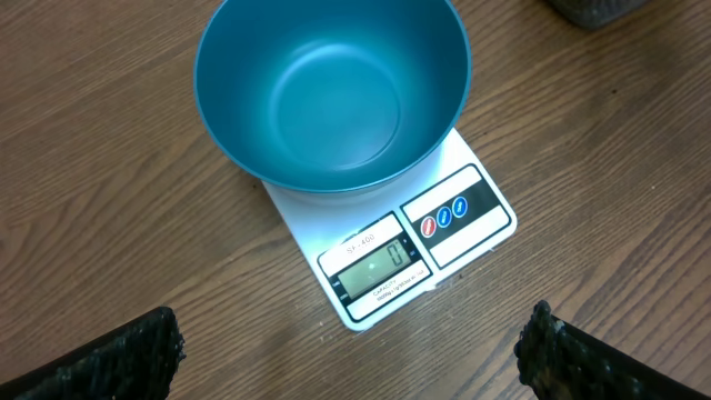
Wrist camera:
- I want to know how far the white scale @ <451, 227> is from the camera.
- 27.1 cm
- Okay, pixel <187, 91> versus the blue bowl @ <332, 100>: which one's closer to the camera?
- the blue bowl @ <332, 100>
- Depth reading at pixel <488, 198>?
- 27.5 cm
- Pixel <292, 20> — depth?
- 26.8 cm
- Pixel <294, 152> — depth?
- 26.9 cm
- Say the depth of pixel <594, 228>.
- 28.4 cm
